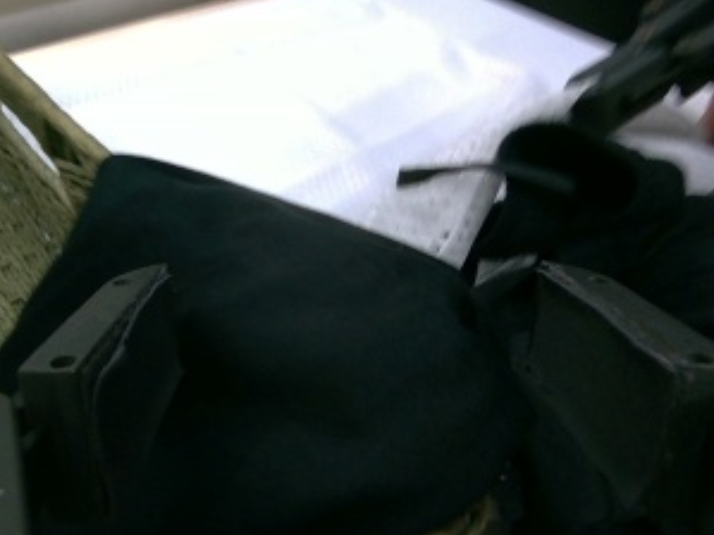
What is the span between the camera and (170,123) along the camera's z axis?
1.131ft

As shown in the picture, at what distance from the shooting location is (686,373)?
71 mm

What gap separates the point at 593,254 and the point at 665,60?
3.23 inches

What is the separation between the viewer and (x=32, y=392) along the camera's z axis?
0.062m

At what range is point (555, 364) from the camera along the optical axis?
95mm

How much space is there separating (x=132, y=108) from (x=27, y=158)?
158 mm

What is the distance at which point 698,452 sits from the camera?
72 mm

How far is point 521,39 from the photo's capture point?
53.4 cm

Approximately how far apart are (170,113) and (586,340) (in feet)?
1.098

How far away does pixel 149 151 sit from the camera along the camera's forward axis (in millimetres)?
321

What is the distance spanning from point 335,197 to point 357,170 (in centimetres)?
3.2

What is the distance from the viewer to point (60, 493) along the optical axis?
0.208 feet

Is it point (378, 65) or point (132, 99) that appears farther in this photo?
point (378, 65)

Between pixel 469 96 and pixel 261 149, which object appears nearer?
pixel 261 149

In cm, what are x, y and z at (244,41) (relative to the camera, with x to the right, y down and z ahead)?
(-9.7, -19.4, 43.6)

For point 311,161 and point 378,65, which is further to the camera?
point 378,65

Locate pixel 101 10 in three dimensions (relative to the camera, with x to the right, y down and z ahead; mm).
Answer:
(-762, -767, 1461)
